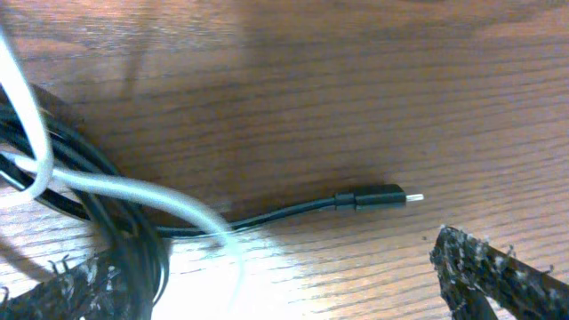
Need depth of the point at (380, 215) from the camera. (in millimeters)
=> About 117 mm
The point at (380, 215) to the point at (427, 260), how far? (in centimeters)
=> About 3.3 cm
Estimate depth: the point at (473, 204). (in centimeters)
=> About 12.5 cm
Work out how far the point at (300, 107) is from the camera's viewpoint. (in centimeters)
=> About 10.3 cm
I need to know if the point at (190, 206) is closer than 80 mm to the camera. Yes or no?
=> No
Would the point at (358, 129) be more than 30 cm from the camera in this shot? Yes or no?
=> No
